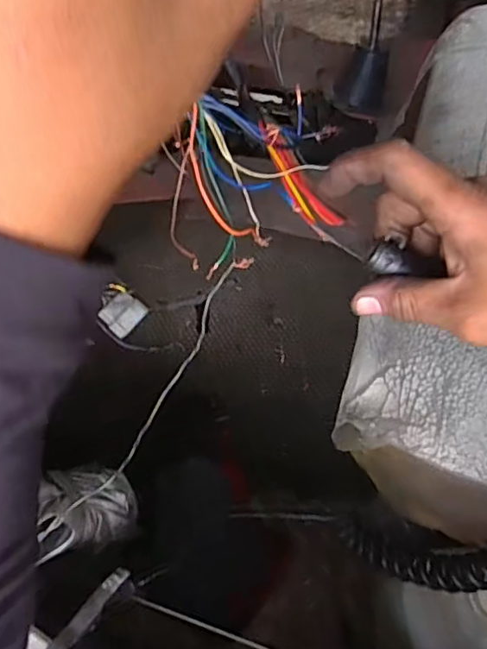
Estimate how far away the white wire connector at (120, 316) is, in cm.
48.3
